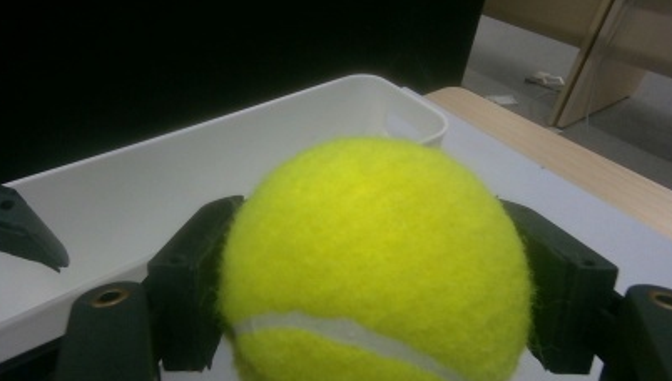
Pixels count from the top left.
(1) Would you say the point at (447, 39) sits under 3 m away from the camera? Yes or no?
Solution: Yes
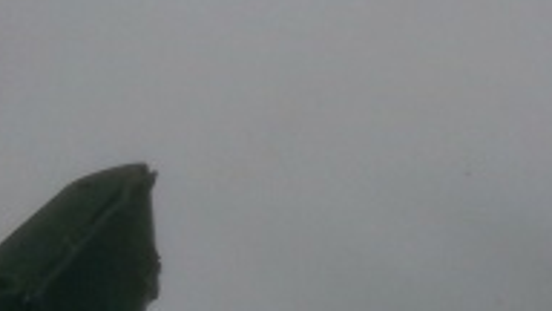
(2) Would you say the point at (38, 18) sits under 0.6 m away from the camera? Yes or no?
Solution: Yes
